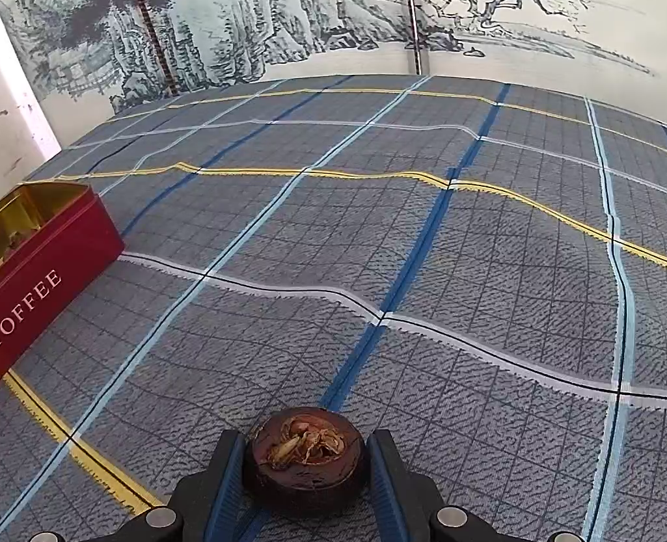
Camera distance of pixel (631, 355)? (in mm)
Its depth is about 133 millimetres.
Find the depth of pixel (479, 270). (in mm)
I'd estimate 181 millimetres.
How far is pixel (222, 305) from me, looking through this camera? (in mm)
Approximately 188 millimetres.
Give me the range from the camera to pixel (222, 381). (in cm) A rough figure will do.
Approximately 15 centimetres.
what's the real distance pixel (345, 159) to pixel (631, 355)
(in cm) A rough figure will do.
Just about 23 centimetres.
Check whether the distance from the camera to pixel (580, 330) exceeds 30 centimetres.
No.
